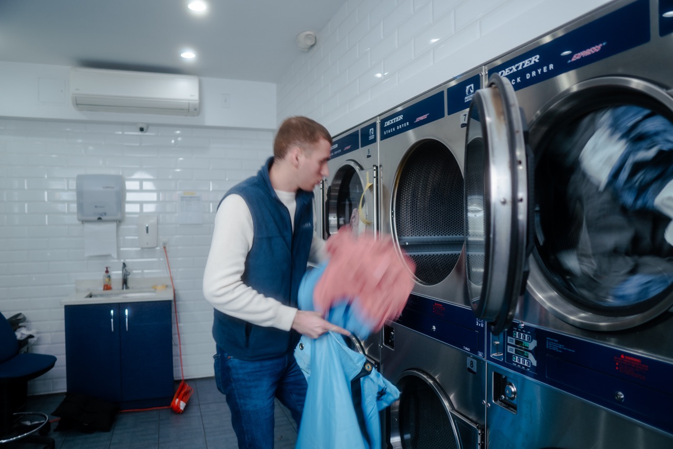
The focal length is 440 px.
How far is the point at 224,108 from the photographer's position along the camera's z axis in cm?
426

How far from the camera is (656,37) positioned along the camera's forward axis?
2.94 feet

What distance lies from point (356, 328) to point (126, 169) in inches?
134

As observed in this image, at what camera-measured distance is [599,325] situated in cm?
103

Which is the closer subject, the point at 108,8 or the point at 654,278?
the point at 654,278

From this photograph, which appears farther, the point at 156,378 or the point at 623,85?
the point at 156,378

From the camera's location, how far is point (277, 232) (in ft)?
5.51

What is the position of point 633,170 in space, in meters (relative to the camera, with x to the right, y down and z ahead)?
(0.72, -0.13, 1.06)

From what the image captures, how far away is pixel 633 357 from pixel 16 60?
4635mm

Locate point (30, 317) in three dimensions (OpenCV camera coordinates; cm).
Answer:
(-273, 83, 390)

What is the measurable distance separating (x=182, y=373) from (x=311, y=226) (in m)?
2.84

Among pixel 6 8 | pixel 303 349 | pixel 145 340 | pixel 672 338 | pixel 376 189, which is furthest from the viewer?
pixel 145 340

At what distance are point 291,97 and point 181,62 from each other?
97 cm

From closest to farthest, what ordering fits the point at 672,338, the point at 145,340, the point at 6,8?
the point at 672,338
the point at 6,8
the point at 145,340

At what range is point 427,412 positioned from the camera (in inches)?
74.6

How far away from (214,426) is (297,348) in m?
2.06

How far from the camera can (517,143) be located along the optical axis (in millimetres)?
862

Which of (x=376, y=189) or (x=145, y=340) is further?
(x=145, y=340)

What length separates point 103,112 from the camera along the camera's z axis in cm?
393

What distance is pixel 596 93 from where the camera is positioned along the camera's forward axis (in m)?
1.04

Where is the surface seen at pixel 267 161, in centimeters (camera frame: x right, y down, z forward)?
(-28, -26, 176)

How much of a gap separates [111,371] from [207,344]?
38.2 inches

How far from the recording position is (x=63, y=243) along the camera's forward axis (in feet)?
13.1
